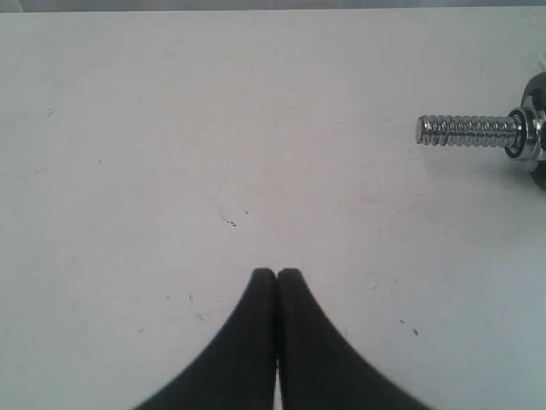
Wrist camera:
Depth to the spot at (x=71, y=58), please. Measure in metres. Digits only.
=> 0.557
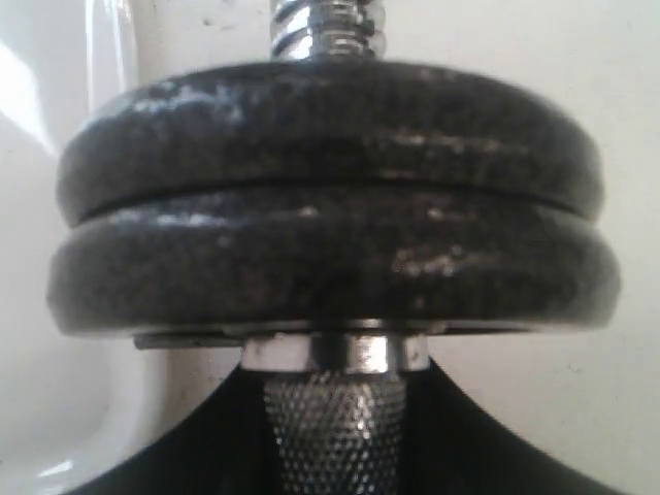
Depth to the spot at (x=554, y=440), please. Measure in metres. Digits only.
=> 0.146
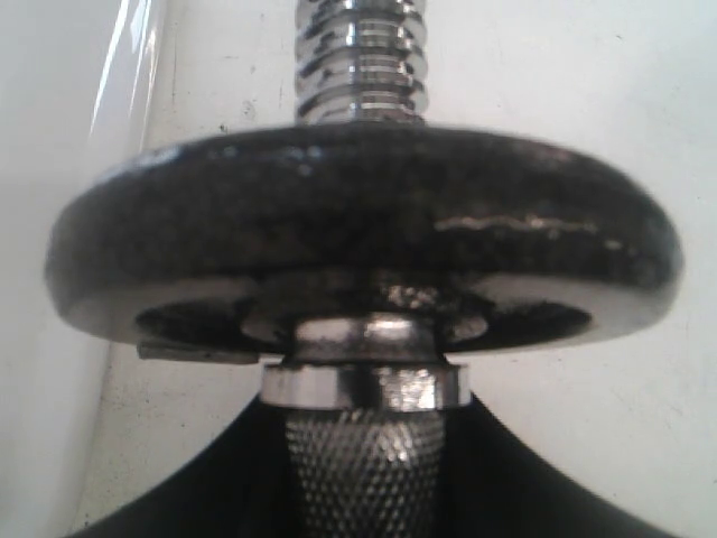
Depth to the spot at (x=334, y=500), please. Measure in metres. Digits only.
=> 0.070
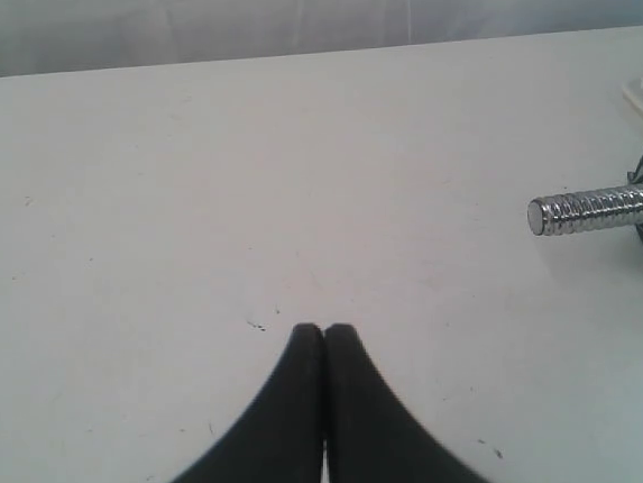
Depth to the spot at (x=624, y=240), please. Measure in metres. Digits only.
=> 0.379
